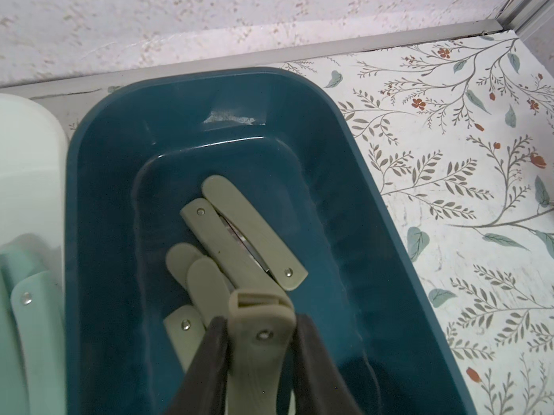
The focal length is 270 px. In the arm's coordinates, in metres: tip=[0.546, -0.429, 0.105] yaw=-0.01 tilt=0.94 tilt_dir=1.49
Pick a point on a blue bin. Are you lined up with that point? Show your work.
Blue bin: pixel (252, 126)
Where the gripper would land if lowered straight down: (267, 330)
Error right in the picture ≈ -0.005 m
Error up in the picture ≈ 0.136 m
Picture right, in the arm's axes = (cos(yaw), sin(yaw)) = (cos(-0.01), sin(-0.01)) = (1.000, -0.010)
Picture up, in the arm's axes = (-sin(yaw), cos(yaw)) = (0.010, 1.000)
Move = error right × picture right + error up × picture up = -0.005 × (1.000, -0.010) + 0.136 × (0.010, 1.000) = (-0.004, 0.136) m
Target = tip + move = (0.546, -0.429) + (-0.004, 0.136) = (0.542, -0.293) m
Length of the move = √((-0.004)² + 0.136²) = 0.136 m
Lined up (within 0.02 m)? 0.136 ≥ 0.02, so no
